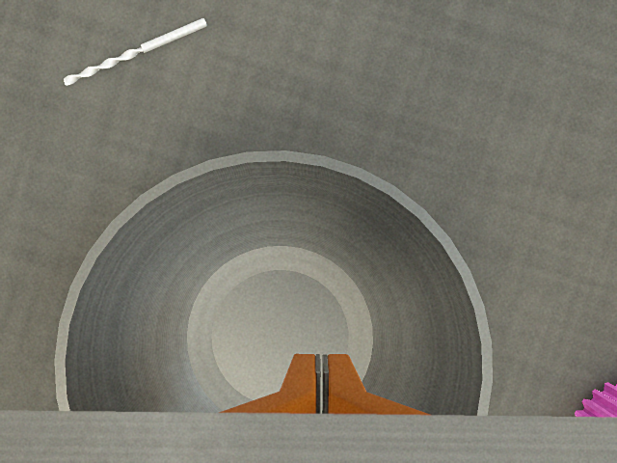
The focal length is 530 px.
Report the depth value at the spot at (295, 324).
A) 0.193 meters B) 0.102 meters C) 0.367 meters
A
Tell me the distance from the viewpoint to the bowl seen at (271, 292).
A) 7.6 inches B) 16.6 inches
A
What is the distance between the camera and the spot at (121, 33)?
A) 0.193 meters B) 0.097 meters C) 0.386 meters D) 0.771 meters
A
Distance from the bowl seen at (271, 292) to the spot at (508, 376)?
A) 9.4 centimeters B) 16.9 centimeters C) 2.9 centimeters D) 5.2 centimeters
A
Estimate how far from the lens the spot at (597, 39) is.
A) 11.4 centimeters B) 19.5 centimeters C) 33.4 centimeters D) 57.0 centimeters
B
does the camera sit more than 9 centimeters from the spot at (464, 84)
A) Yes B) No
A
